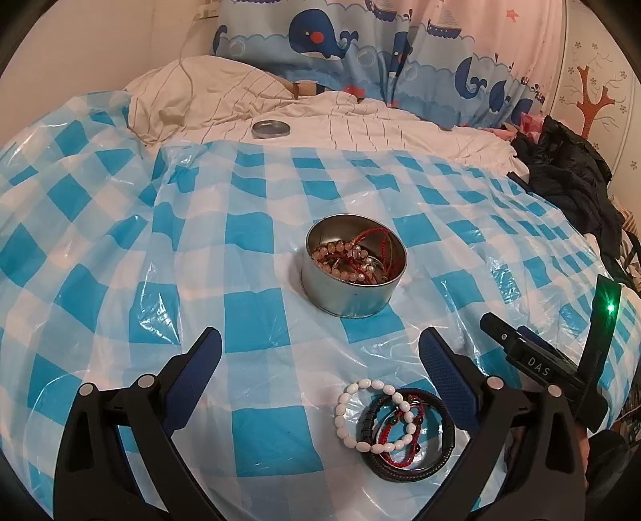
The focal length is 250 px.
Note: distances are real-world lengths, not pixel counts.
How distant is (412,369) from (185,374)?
182 millimetres

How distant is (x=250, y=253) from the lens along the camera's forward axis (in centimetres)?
24.8

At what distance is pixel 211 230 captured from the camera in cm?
25.5

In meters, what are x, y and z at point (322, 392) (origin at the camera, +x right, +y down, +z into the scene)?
(0.003, 0.101, 0.173)

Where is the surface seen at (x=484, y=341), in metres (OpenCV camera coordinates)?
(0.170, 0.082, 0.203)

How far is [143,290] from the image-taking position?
18.2cm

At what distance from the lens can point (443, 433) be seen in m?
0.141

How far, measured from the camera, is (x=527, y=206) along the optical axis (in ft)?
1.684

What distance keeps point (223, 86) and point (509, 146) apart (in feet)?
3.924

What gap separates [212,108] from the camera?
60.0cm

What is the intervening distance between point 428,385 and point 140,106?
0.768 meters

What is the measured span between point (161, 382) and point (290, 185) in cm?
33.6

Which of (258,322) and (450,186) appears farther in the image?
(450,186)

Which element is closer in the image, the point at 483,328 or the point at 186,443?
the point at 186,443

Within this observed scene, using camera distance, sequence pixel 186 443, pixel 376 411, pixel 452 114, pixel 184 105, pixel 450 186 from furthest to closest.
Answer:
pixel 452 114, pixel 184 105, pixel 450 186, pixel 376 411, pixel 186 443

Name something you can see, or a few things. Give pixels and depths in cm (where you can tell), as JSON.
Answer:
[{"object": "whale-print curtain", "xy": [361, 44]}, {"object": "white striped duvet", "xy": [361, 124], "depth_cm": 65.7}, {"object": "blue-and-white checked plastic sheet", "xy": [257, 305], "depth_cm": 21.1}]

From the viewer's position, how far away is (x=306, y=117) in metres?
0.658

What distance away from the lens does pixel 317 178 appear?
0.398m
